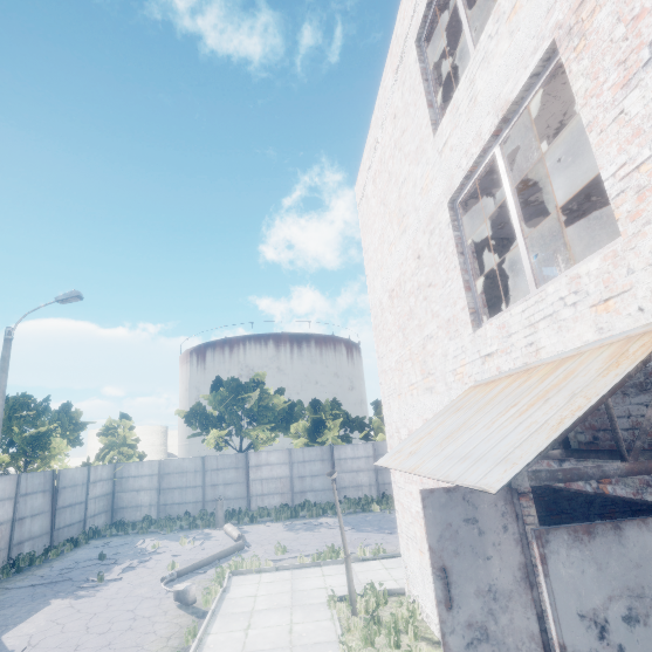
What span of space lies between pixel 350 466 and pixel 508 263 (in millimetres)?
20258

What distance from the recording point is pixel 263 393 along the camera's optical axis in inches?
1194

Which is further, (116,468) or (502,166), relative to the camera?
(116,468)

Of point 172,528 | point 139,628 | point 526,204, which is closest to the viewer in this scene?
point 526,204

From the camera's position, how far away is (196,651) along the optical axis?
7.63m

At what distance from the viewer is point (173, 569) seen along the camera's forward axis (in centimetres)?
1309

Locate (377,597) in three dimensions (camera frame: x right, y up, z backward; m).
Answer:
(1.27, -6.75, -9.15)

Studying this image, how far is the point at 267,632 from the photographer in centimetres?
825

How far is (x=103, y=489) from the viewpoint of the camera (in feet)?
73.9

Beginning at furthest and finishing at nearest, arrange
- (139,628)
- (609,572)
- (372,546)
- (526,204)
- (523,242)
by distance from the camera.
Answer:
(372,546), (139,628), (526,204), (523,242), (609,572)

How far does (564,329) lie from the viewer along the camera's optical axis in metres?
3.76

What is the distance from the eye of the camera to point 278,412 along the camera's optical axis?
28.1 metres

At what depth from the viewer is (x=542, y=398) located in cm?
294

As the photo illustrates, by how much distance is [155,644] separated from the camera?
8.07 m

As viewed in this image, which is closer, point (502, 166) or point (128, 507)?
point (502, 166)

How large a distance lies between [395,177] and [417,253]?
7.58 feet

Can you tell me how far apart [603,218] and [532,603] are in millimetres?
7125

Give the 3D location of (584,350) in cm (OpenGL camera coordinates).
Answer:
(227, -22, -336)

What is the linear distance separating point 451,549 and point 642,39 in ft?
16.6

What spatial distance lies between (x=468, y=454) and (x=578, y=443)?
5.03 feet

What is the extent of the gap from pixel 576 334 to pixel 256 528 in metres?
19.5

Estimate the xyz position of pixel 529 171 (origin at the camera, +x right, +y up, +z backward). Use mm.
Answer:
(3237, 2452, -6125)
